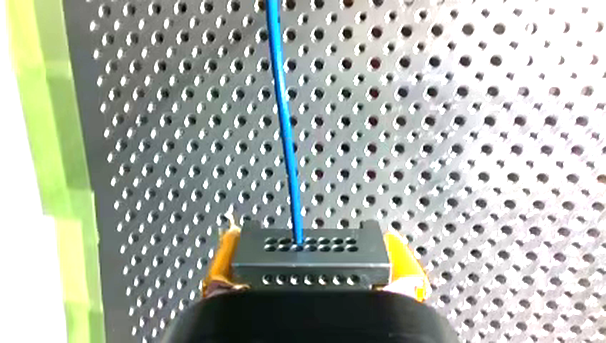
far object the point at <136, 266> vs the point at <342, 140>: The point at <136, 266>.
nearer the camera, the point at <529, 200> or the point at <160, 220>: The point at <529, 200>.
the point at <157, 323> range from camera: 393 millimetres.
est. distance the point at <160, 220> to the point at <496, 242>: 270 millimetres.
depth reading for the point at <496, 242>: 327 millimetres.
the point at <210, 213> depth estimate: 355 millimetres.
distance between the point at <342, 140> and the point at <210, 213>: 124 millimetres.
